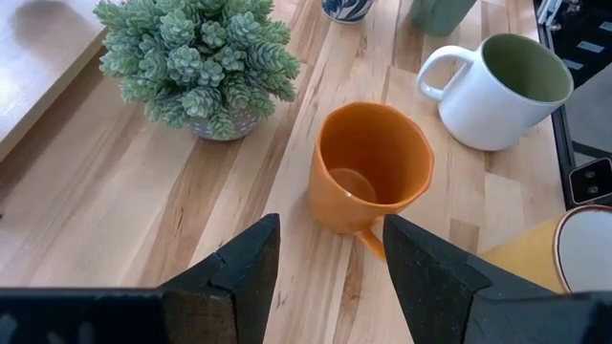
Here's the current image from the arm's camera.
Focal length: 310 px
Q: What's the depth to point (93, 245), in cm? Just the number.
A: 25
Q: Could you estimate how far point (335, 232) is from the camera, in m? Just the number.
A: 0.29
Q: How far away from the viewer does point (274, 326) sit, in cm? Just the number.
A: 25
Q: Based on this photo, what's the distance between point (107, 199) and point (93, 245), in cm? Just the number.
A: 4
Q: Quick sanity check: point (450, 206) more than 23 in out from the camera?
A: no
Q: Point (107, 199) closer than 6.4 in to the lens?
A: no
